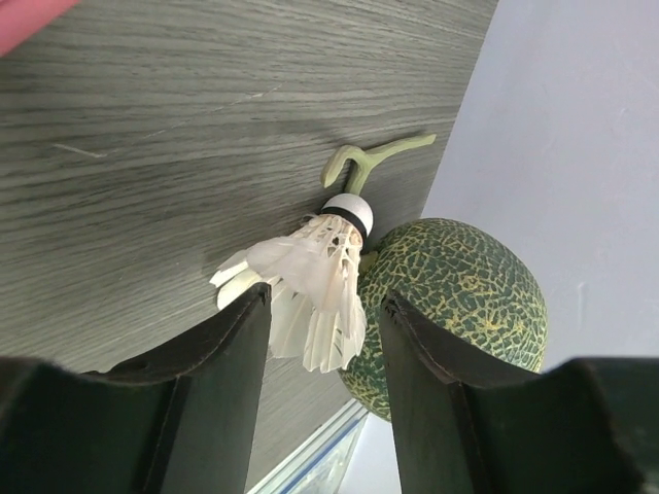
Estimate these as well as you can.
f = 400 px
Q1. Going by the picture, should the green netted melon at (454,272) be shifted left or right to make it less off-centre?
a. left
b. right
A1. a.

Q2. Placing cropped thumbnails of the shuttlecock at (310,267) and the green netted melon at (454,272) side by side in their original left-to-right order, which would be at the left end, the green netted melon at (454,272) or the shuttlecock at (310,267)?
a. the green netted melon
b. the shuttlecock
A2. b.

